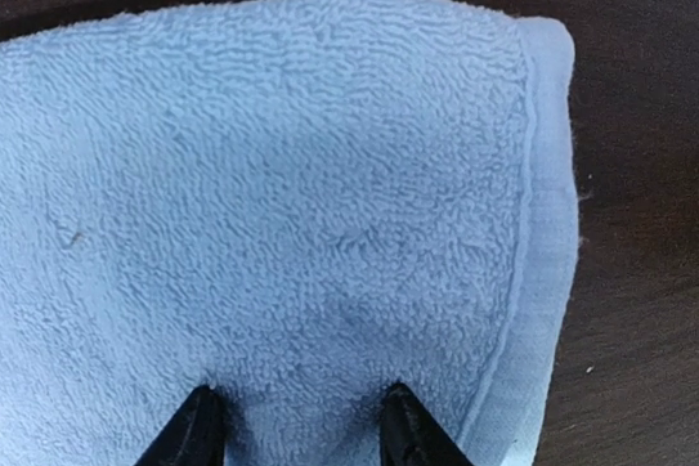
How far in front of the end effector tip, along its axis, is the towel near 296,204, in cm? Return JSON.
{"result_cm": 1.5}
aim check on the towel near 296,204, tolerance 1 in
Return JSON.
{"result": false}
